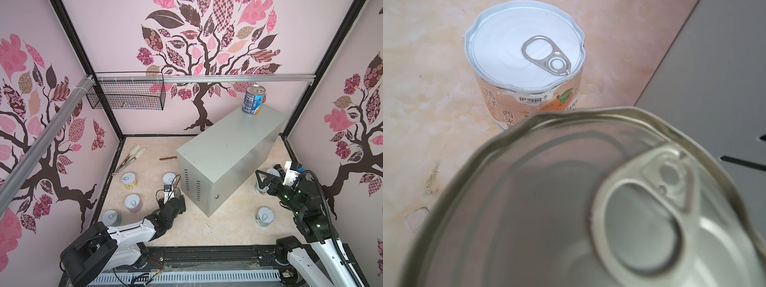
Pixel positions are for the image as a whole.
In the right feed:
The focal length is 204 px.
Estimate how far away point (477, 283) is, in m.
0.07
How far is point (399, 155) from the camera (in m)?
0.14
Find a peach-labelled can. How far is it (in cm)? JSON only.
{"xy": [526, 61], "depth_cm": 12.3}
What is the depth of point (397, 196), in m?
0.13
